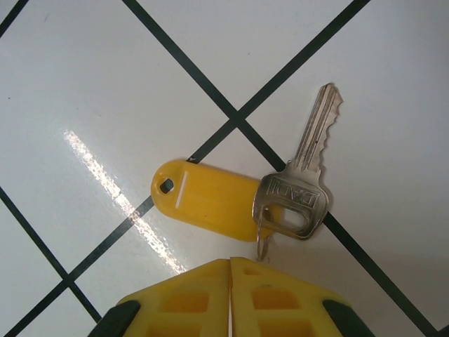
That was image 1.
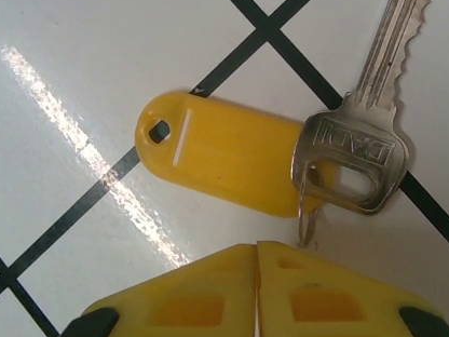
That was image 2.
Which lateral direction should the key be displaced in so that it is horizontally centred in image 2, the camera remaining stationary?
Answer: Left
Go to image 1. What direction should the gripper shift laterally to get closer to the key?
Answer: Right
